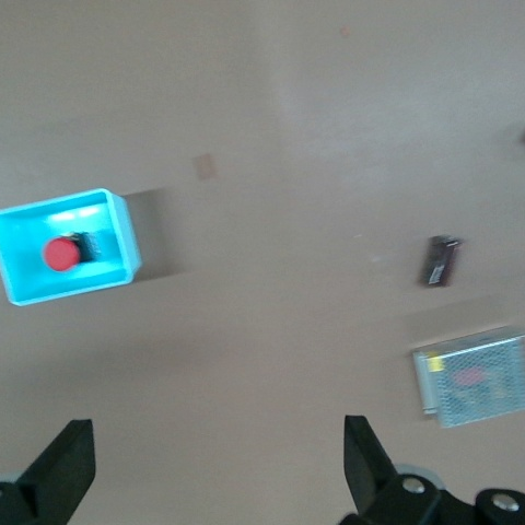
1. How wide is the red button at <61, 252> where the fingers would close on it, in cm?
4 centimetres.
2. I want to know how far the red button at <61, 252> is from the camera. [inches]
18 inches.
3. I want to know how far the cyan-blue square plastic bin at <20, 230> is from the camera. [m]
0.52 metres.
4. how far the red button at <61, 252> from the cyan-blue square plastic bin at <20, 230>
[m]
0.09 metres.
